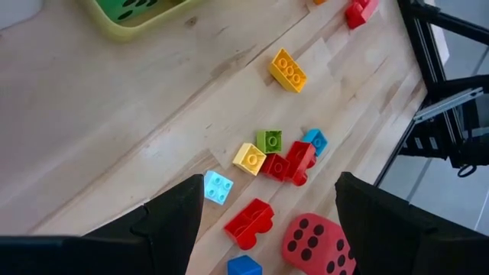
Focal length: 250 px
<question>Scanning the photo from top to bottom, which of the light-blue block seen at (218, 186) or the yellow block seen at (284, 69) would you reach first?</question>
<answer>the yellow block</answer>
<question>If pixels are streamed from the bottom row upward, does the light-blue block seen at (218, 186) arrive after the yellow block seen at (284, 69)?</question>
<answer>no</answer>
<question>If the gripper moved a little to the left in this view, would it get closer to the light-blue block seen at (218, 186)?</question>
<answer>yes</answer>
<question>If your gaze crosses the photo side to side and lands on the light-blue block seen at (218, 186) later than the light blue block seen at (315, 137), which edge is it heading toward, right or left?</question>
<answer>left</answer>
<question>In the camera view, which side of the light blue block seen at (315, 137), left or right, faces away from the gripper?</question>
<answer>right</answer>
